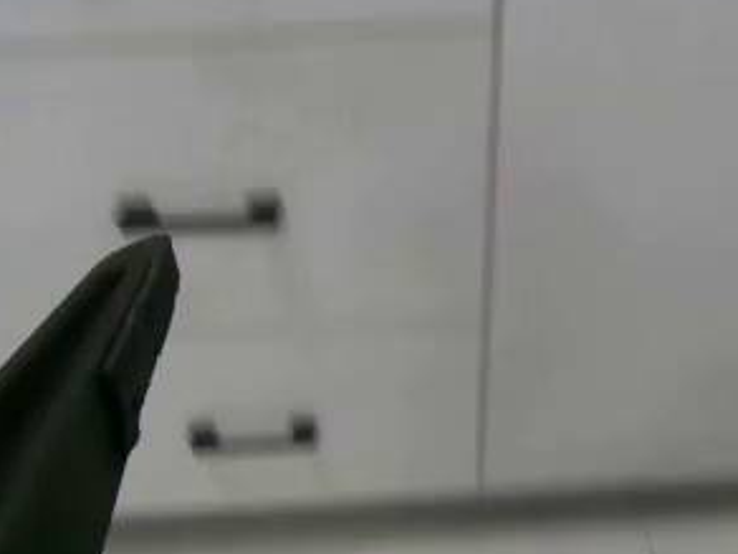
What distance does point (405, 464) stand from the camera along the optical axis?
2.312 ft

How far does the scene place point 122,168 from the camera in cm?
53.2

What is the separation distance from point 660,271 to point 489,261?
0.416ft

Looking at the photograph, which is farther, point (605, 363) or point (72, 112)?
point (605, 363)

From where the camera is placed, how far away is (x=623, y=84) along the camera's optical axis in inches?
19.47

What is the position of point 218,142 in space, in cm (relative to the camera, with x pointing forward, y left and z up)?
(51.8, 9.2, 8.2)

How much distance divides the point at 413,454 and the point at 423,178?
0.882 ft

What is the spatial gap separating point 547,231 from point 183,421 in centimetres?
32.1

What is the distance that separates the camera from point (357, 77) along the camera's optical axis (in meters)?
0.49

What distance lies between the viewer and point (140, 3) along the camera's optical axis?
46.9 centimetres

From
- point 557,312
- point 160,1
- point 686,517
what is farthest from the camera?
point 686,517

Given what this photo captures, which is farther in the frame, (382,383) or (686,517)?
(686,517)

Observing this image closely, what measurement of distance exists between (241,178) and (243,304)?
10.2cm

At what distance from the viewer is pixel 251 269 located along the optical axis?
57.4 cm

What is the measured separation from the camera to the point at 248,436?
676 millimetres

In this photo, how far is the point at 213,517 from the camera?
0.84 m

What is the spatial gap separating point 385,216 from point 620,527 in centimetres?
45.1

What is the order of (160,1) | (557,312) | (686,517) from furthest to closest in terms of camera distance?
(686,517)
(557,312)
(160,1)

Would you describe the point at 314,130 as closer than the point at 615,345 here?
Yes

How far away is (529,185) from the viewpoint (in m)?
0.54

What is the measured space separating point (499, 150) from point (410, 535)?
17.53 inches

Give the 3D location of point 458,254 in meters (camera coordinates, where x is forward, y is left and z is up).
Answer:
(0.570, -0.062, 0.016)

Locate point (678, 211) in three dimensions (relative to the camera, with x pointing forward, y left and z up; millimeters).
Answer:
(551, -210, 45)
